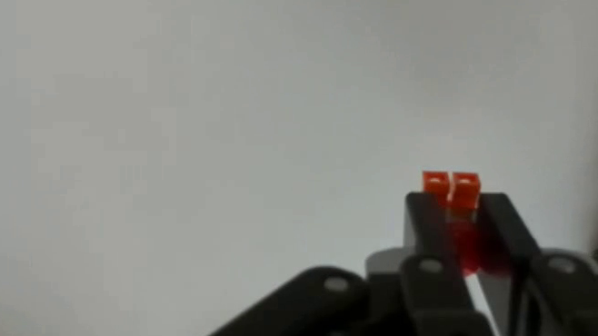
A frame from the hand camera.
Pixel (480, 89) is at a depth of 20.8 cm.
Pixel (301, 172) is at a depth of 22.9 cm.
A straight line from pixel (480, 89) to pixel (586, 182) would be 4.8 cm long.
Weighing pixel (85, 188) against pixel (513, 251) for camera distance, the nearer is pixel (513, 251).
